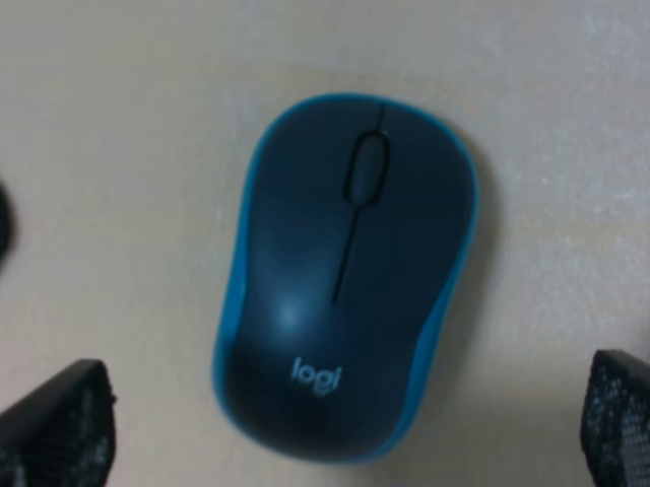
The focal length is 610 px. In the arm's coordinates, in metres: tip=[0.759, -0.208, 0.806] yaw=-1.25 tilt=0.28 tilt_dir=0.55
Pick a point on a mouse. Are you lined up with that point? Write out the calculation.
Mouse: pixel (345, 279)
Spot straight below the gripper: (349, 360)
Gap right in the picture ~ -0.001 m
Gap up in the picture ~ 0.019 m
Picture right, in the arm's axes = (cos(yaw), sin(yaw)) = (cos(-1.25), sin(-1.25)) = (0.315, -0.949)
Picture up, in the arm's axes = (-sin(yaw), cos(yaw)) = (0.949, 0.315)
Move = gap right * picture right + gap up * picture up = -0.001 * (0.315, -0.949) + 0.019 * (0.949, 0.315) = (0.018, 0.007) m
Goal = tip + move = (0.759, -0.208) + (0.018, 0.007) = (0.777, -0.201) m
Distance to move = sqrt(0.018**2 + 0.007**2) = 0.019 m
Lined up (within 0.02 m)? 0.019 < 0.02, so yes
